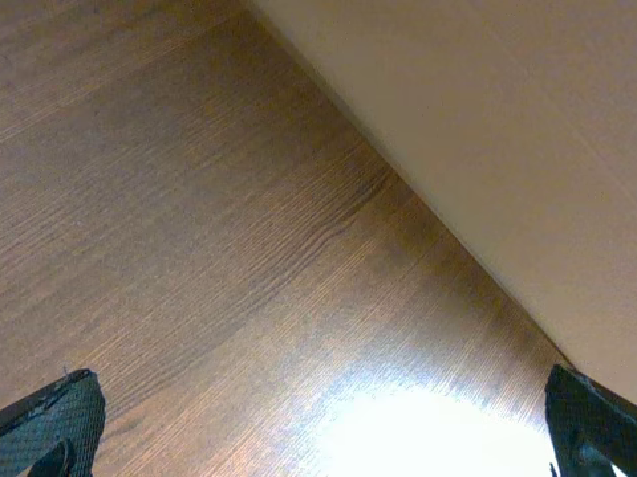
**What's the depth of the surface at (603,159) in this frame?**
35.3 cm

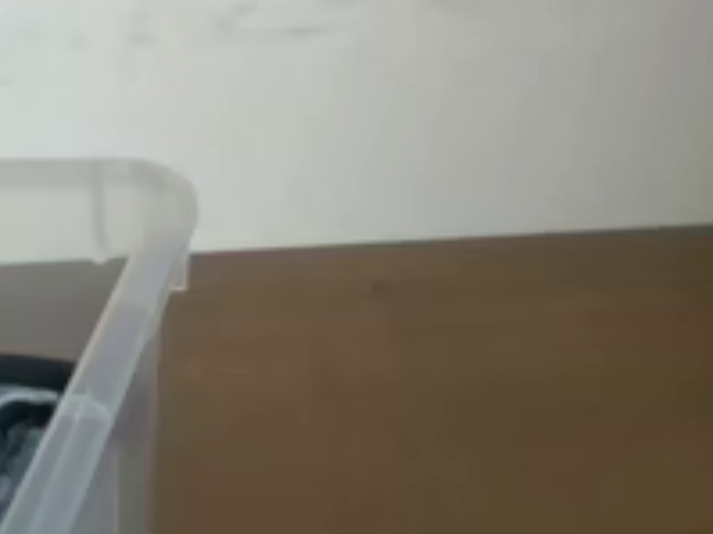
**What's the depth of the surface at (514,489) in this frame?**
44.5 cm

